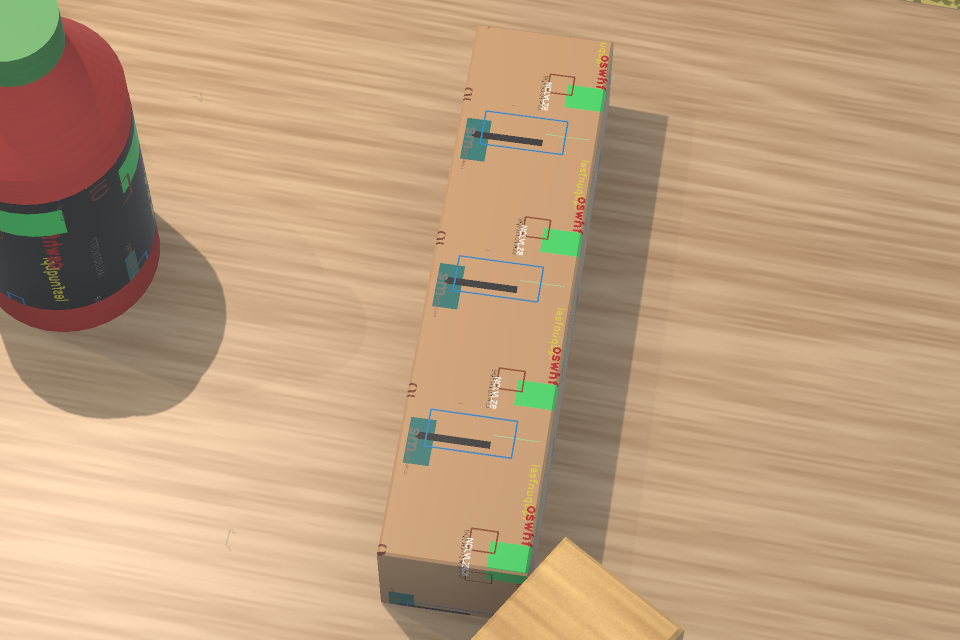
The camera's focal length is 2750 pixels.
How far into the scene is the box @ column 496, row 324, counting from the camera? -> 83.6 centimeters
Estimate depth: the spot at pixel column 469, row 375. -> 82.8 centimeters
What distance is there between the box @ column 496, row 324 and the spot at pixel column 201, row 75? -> 15.6 centimeters
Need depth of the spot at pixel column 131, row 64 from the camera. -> 92.6 centimeters
